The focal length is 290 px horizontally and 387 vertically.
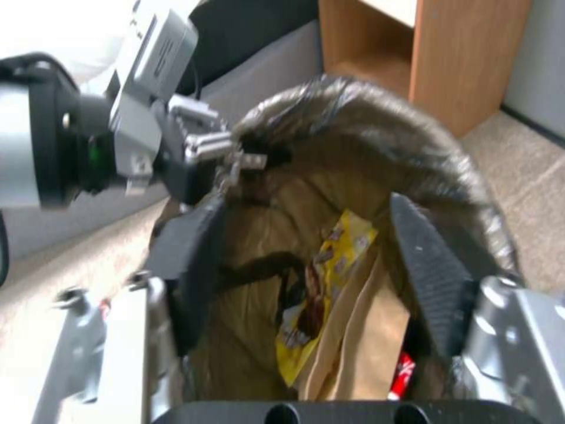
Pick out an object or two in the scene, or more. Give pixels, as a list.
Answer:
- red packet (403, 371)
- brown paper bag (359, 347)
- yellow wrapper (320, 282)

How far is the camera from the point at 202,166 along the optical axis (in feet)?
0.797

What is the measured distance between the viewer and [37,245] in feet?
2.662

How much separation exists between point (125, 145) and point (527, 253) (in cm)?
70.3

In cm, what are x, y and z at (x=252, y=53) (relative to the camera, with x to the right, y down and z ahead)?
(-8.8, -35.4, 83.8)

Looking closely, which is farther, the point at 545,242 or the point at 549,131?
the point at 549,131

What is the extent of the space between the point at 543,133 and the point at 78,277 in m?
1.253

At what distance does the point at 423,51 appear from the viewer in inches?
22.09

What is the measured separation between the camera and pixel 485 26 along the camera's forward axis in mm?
596

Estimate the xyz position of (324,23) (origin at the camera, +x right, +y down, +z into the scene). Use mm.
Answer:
(130, -439, 876)

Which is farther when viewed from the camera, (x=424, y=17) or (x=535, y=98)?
(x=535, y=98)

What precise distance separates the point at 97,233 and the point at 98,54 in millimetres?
410

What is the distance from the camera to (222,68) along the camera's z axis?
81.3 centimetres

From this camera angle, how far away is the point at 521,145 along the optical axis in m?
0.701

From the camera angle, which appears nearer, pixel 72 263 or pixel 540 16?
pixel 540 16

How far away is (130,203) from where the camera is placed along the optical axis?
33.41 inches

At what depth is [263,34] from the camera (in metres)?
0.828

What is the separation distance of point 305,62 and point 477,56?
47.8 cm
